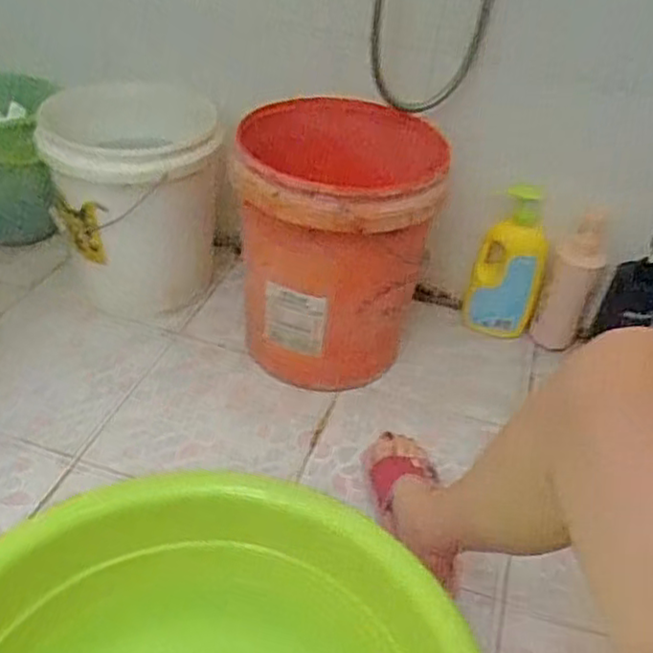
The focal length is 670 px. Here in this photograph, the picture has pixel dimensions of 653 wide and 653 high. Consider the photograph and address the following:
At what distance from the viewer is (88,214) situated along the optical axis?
1021mm

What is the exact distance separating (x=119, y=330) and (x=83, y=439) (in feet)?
0.78

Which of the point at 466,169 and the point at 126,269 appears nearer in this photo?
the point at 466,169

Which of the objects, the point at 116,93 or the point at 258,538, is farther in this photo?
the point at 116,93

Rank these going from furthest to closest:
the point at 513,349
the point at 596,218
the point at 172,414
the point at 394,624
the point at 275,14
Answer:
1. the point at 513,349
2. the point at 596,218
3. the point at 172,414
4. the point at 275,14
5. the point at 394,624

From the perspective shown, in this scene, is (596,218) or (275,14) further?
(596,218)

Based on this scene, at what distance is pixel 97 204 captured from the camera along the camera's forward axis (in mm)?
1009

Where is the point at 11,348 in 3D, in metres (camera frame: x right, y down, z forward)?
(-0.505, 0.035, 1.081)

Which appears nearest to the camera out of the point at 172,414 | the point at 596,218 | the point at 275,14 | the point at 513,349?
the point at 275,14

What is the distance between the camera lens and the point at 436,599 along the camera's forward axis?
615 mm

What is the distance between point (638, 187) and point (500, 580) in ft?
2.23

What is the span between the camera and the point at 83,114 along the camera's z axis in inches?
53.16

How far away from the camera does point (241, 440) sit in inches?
39.28

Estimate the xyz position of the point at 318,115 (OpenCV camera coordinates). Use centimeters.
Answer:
(-1.3, -34.1, 108.7)

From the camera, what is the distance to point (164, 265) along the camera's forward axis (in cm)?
118.1

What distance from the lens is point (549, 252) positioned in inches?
45.11

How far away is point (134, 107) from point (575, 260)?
85.6cm

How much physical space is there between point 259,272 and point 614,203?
601 millimetres

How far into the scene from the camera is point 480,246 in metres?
1.22

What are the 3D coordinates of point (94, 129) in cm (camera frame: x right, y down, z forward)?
(-47.6, -40.3, 138.1)

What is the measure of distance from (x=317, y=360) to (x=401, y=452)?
0.686 ft

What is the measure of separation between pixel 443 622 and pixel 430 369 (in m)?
0.59

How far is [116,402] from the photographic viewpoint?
1038 millimetres
